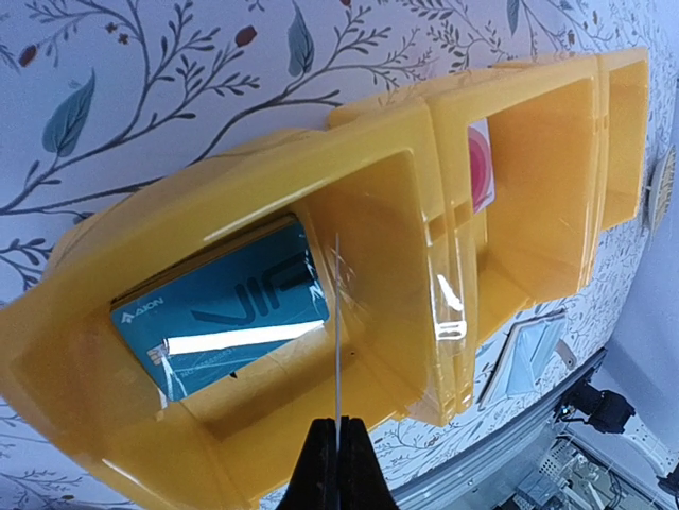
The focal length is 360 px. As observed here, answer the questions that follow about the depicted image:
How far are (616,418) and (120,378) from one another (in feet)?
2.808

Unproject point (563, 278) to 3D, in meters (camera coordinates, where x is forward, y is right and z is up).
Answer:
(0.193, 0.141, -0.018)

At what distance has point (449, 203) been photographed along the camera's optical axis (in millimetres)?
96

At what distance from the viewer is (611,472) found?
0.686 meters

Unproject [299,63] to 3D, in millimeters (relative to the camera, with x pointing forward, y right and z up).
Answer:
(137, -15, 78)

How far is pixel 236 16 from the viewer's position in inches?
4.59

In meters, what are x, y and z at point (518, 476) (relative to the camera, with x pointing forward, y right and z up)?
(0.768, 0.497, -0.618)

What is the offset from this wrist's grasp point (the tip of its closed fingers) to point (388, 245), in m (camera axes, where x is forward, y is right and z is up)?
(0.019, 0.016, 0.053)

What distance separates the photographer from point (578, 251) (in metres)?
0.176

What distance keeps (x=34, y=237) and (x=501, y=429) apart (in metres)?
0.588

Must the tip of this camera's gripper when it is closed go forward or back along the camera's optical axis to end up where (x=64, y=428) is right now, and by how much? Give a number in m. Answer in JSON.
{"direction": "back", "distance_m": 0.034}

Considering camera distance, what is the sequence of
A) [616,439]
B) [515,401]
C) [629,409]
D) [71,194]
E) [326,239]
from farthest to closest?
[616,439] → [629,409] → [515,401] → [326,239] → [71,194]

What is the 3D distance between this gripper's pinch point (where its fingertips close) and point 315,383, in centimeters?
11.6

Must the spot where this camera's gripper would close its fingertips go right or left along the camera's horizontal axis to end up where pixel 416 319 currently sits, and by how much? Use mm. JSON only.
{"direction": "right", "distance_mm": 27}

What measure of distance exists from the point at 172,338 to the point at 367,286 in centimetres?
8.2

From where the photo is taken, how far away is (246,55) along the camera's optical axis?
0.412 feet

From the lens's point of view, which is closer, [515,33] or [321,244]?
[321,244]

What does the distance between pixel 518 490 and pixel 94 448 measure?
48.17 inches

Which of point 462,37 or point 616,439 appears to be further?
point 616,439

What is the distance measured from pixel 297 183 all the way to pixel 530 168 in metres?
0.163

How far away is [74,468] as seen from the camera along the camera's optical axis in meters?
0.141

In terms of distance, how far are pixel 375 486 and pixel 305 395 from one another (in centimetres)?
14.9

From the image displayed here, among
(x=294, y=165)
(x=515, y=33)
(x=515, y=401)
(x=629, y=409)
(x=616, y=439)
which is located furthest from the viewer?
(x=616, y=439)

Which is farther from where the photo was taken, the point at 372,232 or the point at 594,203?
the point at 594,203

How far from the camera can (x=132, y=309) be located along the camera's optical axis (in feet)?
0.394

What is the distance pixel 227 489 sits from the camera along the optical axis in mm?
145

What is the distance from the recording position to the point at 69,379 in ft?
0.234
